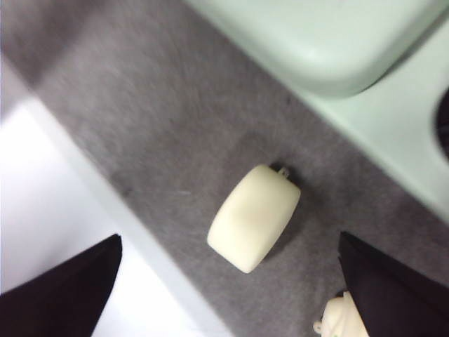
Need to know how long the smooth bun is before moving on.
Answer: 70 millimetres
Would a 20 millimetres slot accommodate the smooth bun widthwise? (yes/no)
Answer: no
